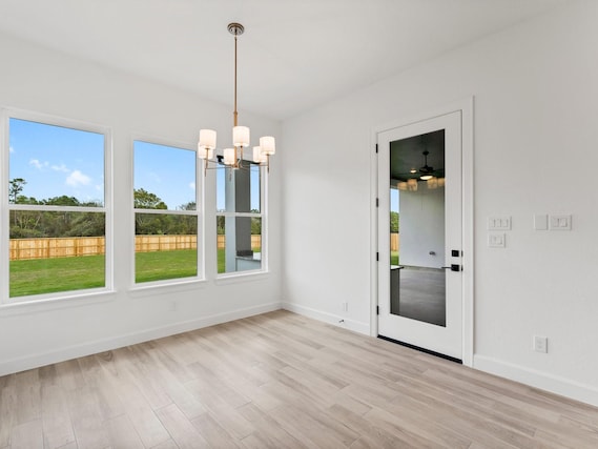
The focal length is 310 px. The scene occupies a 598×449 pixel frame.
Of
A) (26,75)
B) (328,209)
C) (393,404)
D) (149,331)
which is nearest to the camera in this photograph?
(393,404)

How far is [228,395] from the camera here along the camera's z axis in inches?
96.5

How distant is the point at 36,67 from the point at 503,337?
501cm

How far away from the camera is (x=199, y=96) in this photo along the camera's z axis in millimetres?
4036

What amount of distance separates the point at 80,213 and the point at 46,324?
113cm

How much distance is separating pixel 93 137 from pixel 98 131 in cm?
8

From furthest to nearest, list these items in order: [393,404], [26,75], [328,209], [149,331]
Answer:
1. [328,209]
2. [149,331]
3. [26,75]
4. [393,404]

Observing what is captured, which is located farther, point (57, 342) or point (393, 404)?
point (57, 342)

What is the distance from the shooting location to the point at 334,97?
13.7 feet

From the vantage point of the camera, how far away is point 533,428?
6.99ft

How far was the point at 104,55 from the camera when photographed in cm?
307

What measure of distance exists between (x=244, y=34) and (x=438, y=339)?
351 cm

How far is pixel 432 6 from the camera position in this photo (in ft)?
8.27

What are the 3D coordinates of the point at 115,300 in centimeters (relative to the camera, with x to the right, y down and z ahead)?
(-204, 84, 334)

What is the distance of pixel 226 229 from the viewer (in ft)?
14.8

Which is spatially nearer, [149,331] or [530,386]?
[530,386]

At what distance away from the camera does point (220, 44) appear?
116 inches

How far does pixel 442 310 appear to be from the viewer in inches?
127

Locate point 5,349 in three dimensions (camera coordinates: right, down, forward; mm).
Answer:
(-2659, 1134, 2687)

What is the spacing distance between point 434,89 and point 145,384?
3.93 meters

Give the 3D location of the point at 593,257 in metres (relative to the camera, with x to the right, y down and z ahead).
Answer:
(2.21, 0.25, 2.45)

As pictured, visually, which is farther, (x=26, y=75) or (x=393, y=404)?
(x=26, y=75)

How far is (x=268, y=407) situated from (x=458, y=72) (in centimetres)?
347
